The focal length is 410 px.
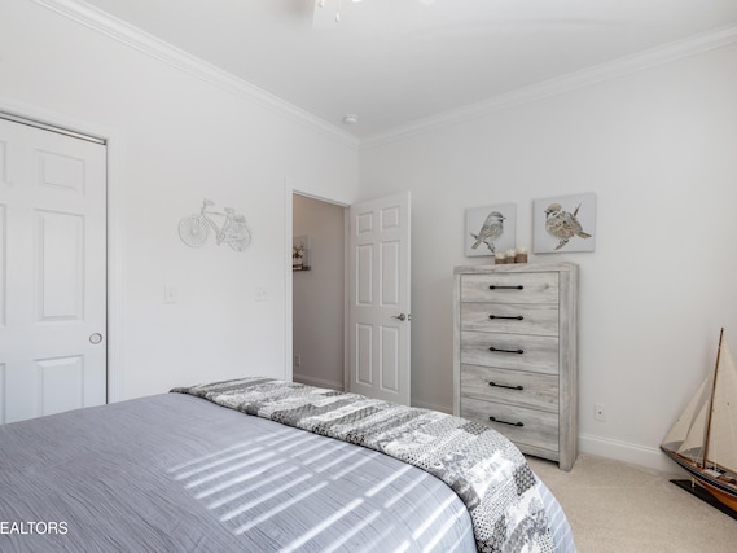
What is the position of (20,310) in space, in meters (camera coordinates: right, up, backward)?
(-1.69, -0.16, -1.97)

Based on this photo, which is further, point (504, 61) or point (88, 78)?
point (504, 61)

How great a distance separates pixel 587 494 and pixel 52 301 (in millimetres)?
3037

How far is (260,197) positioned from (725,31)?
310 cm

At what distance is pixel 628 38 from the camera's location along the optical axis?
245 cm

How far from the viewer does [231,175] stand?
2.93m

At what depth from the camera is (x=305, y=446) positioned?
1.15m

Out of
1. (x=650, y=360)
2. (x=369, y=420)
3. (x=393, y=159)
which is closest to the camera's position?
(x=369, y=420)

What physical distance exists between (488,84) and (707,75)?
130cm

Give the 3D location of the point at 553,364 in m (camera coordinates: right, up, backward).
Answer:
(1.18, -0.56, -2.59)

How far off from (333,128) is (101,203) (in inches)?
83.9

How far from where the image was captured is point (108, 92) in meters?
2.27

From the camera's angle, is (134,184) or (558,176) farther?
(558,176)

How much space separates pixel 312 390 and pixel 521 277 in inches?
65.4

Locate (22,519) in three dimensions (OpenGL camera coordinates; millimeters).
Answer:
(-668, -470, -782)

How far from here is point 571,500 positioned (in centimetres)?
220

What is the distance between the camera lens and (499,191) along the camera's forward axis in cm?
325

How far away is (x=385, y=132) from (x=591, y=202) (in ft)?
6.36

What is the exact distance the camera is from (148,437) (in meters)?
1.23

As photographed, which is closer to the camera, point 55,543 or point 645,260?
point 55,543

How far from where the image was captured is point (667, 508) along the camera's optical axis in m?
2.12

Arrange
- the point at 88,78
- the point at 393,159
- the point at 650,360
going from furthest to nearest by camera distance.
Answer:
the point at 393,159
the point at 650,360
the point at 88,78

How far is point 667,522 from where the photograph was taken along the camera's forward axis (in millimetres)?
1989
